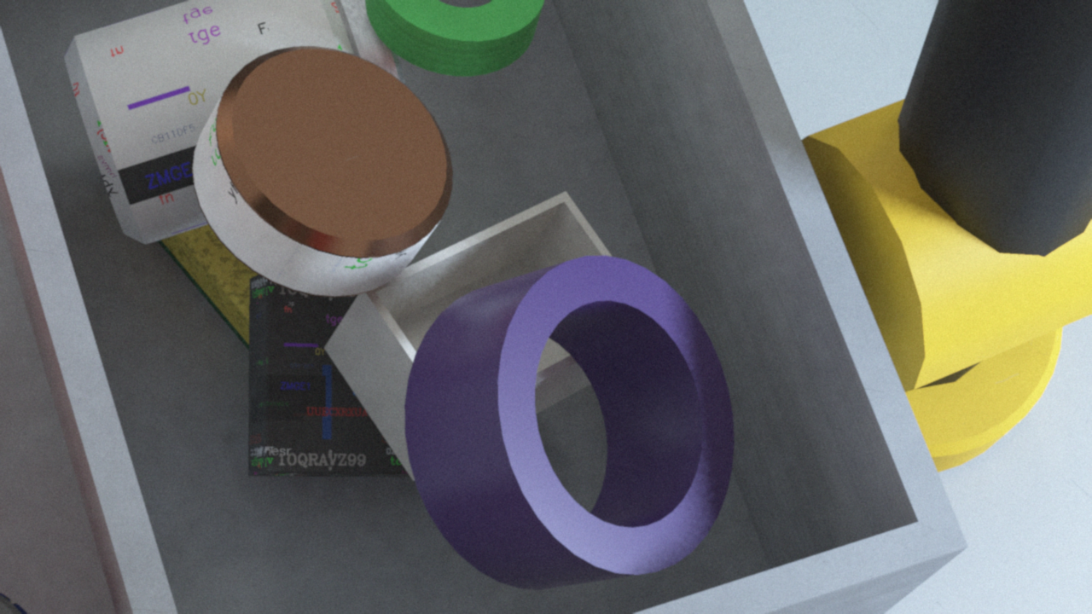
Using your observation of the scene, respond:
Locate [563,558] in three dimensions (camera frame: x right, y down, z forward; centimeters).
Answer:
(0.6, 8.1, 73.3)

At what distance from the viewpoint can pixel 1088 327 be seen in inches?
37.86

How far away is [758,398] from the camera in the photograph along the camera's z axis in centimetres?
85.9

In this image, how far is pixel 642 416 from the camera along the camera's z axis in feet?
2.623

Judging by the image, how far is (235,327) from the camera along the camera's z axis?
35.30 inches

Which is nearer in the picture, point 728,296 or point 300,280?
point 300,280

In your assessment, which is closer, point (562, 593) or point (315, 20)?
point (315, 20)

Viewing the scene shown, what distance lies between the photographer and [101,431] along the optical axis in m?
0.711

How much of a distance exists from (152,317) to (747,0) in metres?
0.295

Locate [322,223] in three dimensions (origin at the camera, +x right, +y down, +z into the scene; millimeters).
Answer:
(-74, -28, 750)

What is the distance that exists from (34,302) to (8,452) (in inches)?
4.52

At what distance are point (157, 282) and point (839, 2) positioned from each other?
323 millimetres

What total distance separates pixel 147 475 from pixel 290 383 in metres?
0.080

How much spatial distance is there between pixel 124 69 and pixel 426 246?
0.546 ft

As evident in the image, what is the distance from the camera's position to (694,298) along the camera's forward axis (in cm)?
90.1

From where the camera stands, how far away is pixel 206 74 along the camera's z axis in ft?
2.661

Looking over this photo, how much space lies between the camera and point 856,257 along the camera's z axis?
2.668 feet

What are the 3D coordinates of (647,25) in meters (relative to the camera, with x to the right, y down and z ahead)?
(0.039, -0.107, 0.863)

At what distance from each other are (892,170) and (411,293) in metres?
0.178

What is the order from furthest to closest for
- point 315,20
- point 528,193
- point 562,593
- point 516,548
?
point 528,193 > point 562,593 > point 315,20 > point 516,548

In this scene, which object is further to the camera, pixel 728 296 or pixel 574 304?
pixel 728 296

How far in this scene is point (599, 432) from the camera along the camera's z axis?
91.1cm

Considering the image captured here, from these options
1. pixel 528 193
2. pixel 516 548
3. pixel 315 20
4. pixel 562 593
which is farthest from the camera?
pixel 528 193
